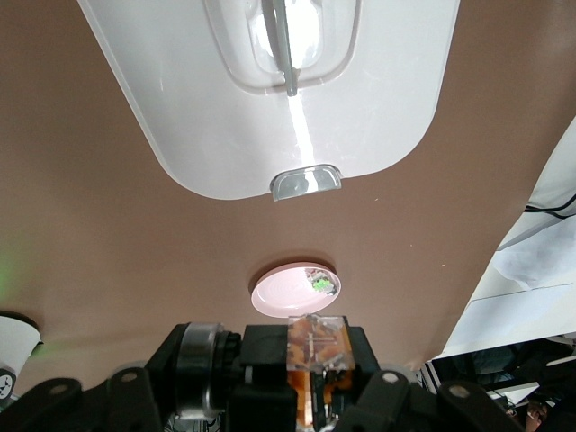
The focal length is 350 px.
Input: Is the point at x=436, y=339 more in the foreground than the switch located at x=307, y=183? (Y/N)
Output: N
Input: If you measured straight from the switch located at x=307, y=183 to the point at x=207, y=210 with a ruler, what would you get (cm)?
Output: 26.2 centimetres
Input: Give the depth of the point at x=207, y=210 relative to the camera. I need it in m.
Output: 0.535 metres
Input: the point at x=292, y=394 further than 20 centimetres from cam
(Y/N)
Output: N
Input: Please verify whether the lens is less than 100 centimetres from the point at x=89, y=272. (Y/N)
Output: Y
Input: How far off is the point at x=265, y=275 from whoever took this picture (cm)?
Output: 67.3 centimetres
